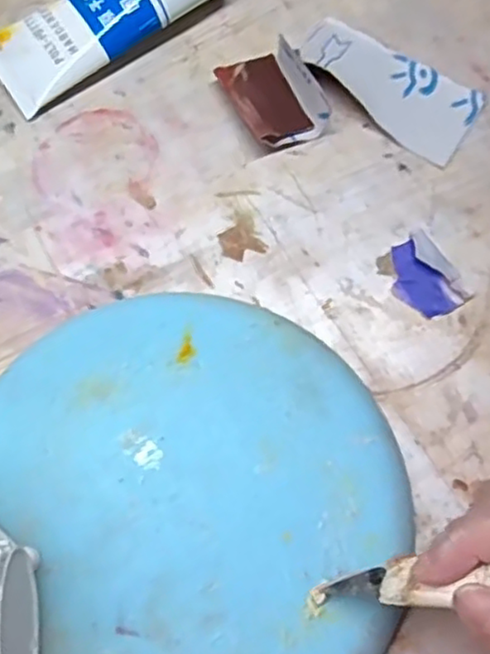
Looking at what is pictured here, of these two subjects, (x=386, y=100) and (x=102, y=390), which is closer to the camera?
(x=102, y=390)

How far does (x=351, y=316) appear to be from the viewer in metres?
0.306

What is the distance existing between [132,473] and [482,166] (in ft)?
0.749

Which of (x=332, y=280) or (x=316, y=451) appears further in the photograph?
(x=332, y=280)

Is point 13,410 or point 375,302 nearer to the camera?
point 13,410

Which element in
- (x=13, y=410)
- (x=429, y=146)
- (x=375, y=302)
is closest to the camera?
(x=13, y=410)

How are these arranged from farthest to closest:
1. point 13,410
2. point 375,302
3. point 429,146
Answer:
point 429,146, point 375,302, point 13,410

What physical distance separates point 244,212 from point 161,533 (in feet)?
0.515

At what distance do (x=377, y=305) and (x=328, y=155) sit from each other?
0.277 feet

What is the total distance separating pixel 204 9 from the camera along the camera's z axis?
1.222 feet

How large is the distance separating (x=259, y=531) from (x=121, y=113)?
0.222 meters

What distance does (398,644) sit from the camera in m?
0.255

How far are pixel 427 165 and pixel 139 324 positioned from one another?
0.168 m

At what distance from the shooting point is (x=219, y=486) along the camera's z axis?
0.258 m

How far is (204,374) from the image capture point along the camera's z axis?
10.84 inches

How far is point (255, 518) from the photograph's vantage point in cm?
25.4

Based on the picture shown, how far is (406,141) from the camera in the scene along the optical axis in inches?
13.60

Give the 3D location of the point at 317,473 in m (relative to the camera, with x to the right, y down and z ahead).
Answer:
(0.028, 0.058, 0.262)

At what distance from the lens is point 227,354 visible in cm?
27.9

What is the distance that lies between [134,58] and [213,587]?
0.275 metres

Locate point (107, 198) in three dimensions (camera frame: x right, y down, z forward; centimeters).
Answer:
(-6.8, -6.3, 32.3)

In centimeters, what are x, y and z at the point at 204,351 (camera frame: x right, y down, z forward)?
(-1.7, 1.1, 27.9)

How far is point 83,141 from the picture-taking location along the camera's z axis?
33.6 centimetres
